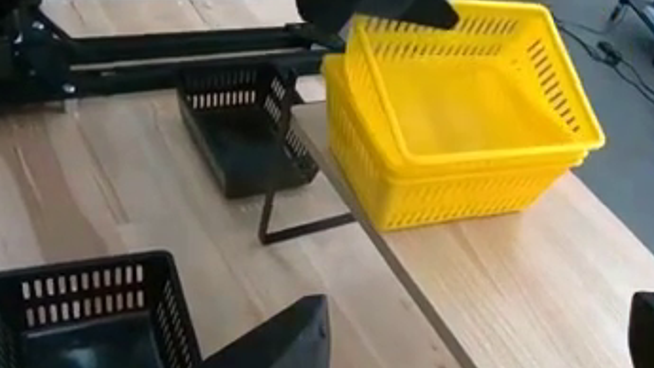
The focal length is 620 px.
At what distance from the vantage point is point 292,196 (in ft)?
2.029

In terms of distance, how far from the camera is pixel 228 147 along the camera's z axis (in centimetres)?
64.3

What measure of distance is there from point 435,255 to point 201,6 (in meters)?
0.579

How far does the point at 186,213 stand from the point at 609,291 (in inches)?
14.36

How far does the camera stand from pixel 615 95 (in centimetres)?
291.4

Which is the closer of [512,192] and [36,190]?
[512,192]

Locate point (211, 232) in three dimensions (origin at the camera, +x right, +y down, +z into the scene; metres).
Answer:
(-0.098, 0.043, 0.565)

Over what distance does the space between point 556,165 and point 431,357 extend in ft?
0.674

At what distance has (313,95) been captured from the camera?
2.435ft

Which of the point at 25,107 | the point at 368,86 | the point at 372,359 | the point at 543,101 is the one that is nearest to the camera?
the point at 368,86

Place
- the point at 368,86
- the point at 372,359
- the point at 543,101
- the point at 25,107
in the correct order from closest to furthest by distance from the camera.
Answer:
the point at 368,86, the point at 543,101, the point at 372,359, the point at 25,107

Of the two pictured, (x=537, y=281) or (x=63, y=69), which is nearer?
(x=537, y=281)

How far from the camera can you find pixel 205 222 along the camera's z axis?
571mm

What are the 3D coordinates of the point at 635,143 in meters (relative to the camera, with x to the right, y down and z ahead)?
(1.389, -0.188, 2.604)

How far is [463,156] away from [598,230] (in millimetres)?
158

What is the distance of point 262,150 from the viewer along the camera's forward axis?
0.651m

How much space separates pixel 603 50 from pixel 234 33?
3052mm

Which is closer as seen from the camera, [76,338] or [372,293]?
[76,338]

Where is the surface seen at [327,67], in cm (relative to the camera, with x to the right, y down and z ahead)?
(0.2, -7.4, 40.1)

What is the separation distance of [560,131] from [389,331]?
221 mm

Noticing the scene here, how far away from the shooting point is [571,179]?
0.477 meters

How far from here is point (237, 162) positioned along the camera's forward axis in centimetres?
62.9

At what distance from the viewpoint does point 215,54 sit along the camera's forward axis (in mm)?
752
